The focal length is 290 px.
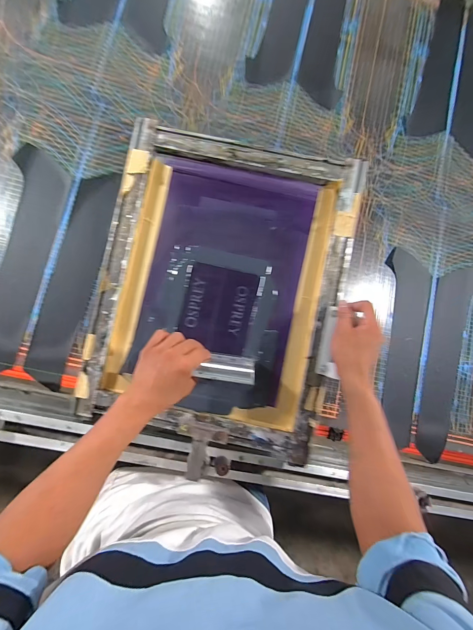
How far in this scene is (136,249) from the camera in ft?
1.826

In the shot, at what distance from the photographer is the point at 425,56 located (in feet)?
2.355

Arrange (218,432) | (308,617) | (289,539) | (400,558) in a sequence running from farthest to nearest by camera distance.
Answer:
(289,539), (218,432), (400,558), (308,617)

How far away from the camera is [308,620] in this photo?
25.1 cm

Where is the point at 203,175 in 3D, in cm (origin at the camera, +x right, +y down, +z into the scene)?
(-6.3, -26.5, 55.8)

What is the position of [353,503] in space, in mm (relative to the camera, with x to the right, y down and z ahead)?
(155, 249, 389)

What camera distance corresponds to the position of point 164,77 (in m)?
0.627

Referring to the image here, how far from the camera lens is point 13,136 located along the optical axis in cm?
57.4

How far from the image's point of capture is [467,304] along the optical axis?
2.194ft

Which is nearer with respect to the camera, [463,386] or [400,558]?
[400,558]

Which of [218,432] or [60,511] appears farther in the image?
[218,432]

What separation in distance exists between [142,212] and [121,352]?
0.266 m

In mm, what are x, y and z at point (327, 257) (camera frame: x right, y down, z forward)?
(162, -104, 529)

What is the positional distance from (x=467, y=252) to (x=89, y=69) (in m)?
0.919

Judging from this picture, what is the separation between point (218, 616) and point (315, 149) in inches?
30.27

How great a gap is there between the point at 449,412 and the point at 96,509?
0.723 meters

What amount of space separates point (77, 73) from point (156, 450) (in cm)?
76.8

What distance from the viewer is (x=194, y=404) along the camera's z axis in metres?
0.541

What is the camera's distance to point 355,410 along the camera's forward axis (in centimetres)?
41.8

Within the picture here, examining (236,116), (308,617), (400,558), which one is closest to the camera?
(308,617)

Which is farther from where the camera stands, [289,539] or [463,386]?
[289,539]

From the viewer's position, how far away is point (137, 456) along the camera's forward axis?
20.41 inches

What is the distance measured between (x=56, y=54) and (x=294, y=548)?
73.67 inches
